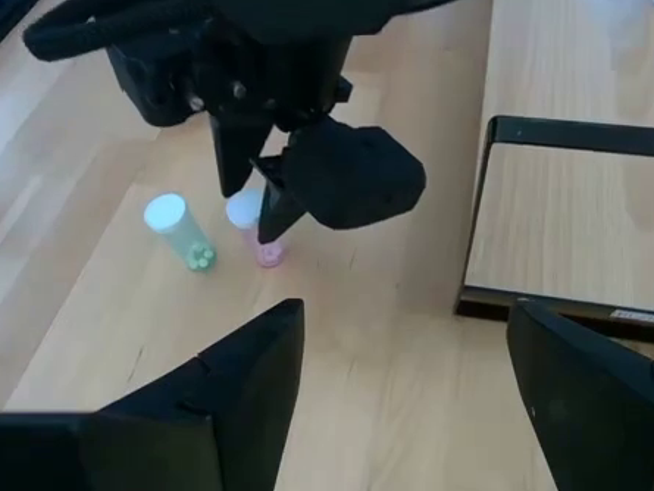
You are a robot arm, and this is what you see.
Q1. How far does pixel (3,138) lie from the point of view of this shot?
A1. The camera is 46.2 cm from pixel (3,138).

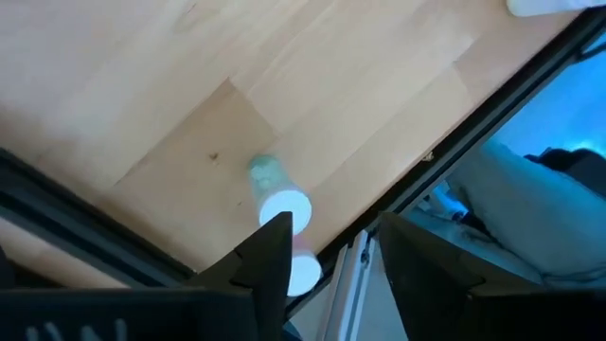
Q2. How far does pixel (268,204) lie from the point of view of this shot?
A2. The camera is 15.4 cm from pixel (268,204).

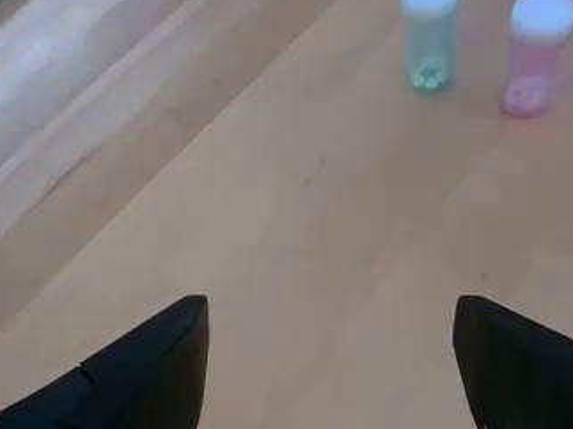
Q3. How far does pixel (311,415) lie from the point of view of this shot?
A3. The camera is 24.8 cm from pixel (311,415).

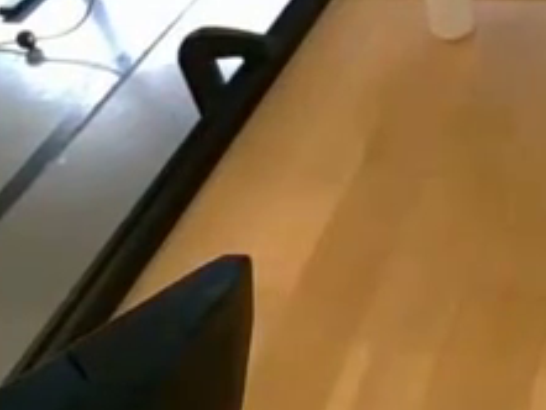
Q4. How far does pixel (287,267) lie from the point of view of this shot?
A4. The camera is 46.8 cm from pixel (287,267).

